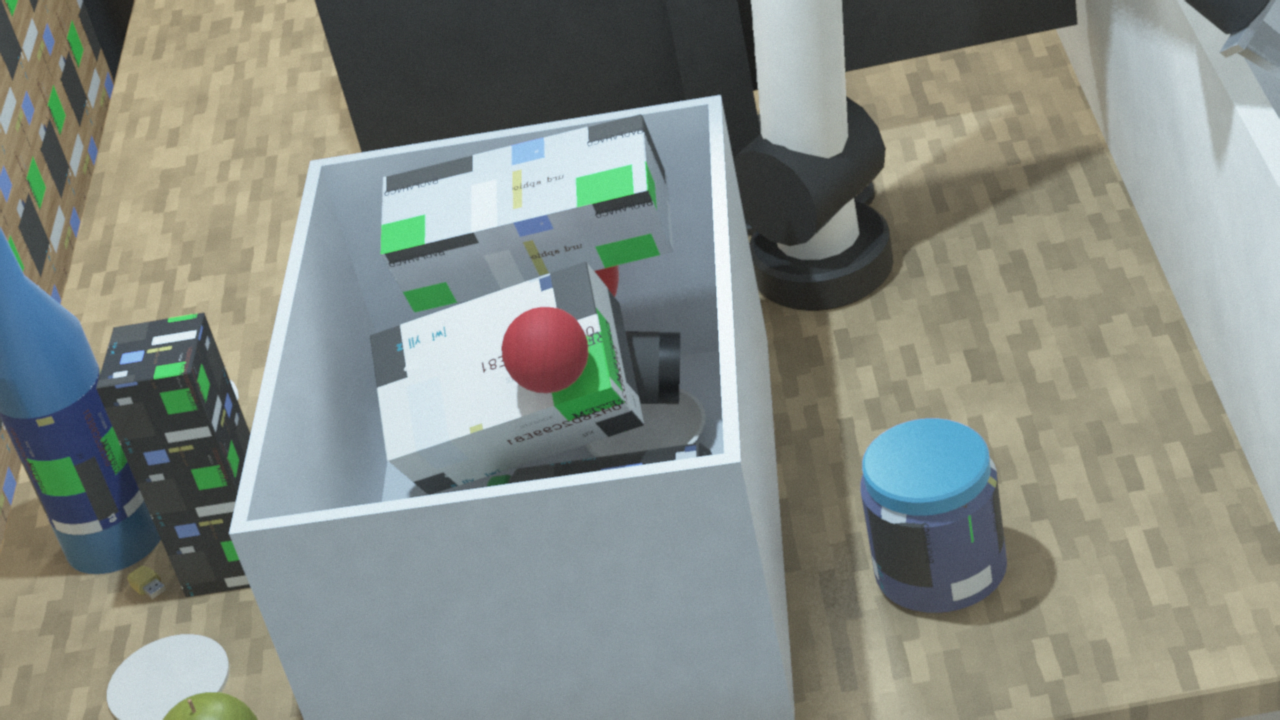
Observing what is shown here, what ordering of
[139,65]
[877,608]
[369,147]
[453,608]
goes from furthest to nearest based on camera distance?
[139,65], [369,147], [877,608], [453,608]

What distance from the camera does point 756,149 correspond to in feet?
5.445

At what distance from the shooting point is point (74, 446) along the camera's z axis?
156.4 centimetres

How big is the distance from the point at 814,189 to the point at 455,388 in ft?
1.083

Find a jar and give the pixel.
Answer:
(933,515)

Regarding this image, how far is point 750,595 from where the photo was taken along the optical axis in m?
1.322

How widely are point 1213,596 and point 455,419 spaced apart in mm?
504

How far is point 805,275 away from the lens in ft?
5.590

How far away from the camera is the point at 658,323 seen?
5.534ft

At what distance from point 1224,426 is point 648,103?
557mm

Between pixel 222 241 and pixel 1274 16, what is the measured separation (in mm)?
2207

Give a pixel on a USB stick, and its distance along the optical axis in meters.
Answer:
(146, 582), 1.602 meters

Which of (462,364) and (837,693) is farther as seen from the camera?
(462,364)

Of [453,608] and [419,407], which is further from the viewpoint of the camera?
[419,407]

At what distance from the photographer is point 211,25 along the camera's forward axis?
2298 millimetres

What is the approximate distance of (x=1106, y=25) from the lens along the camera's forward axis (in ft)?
5.664

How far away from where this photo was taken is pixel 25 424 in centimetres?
154.8

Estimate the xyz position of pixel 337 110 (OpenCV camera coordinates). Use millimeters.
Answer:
(-286, -236, 2110)

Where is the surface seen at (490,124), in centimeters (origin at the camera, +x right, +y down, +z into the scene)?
(-12.3, -19.3, 183.0)
